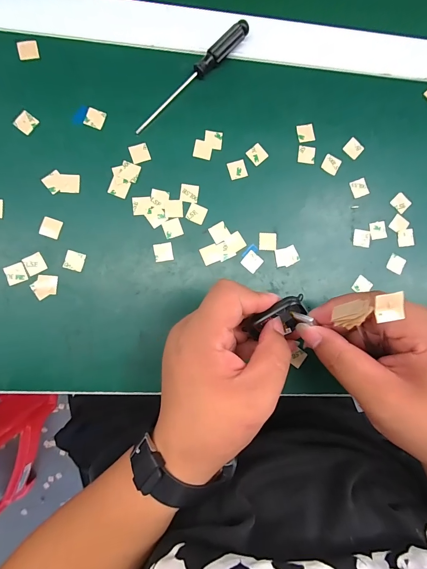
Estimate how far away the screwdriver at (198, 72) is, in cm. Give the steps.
Edge pixels: (136, 134), (248, 23)
Actual span across the line of sight ~ 13.5 cm
Span in the image = sqrt((248 - 136)**2 + (134 - 23)**2) = 158 px
Focal length ~ 300 px
Distance from the camera = focal length * actual span / span in the image = 300 * 13.5 / 158 = 25.6 cm
